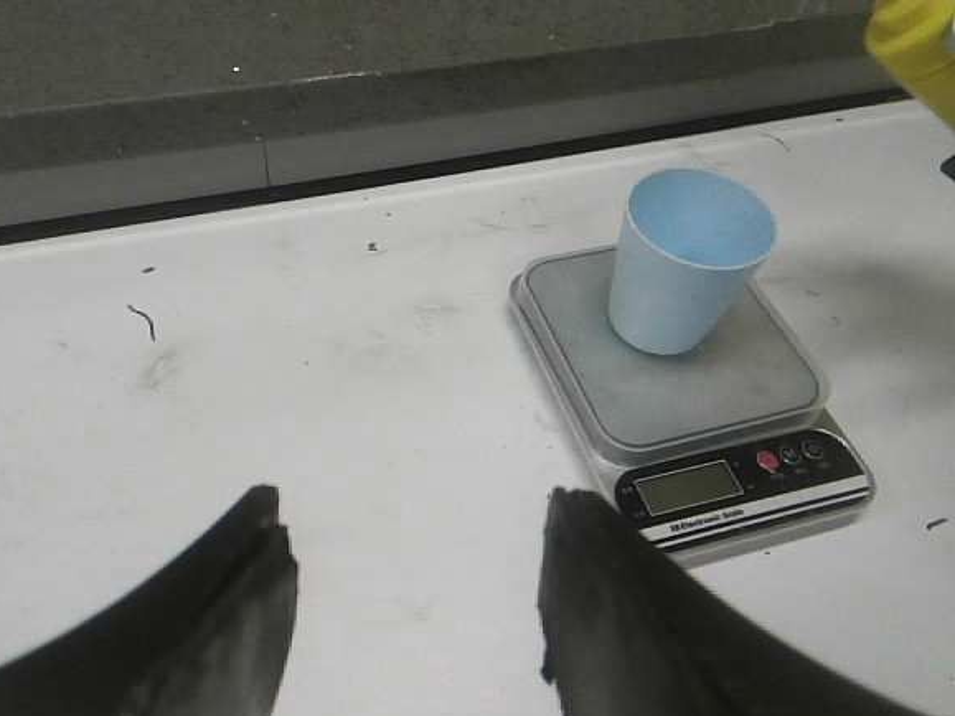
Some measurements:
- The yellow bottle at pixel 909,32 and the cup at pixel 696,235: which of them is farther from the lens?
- the cup
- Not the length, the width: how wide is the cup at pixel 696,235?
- about 7.0 cm
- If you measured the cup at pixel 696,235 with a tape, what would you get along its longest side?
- about 9.9 cm
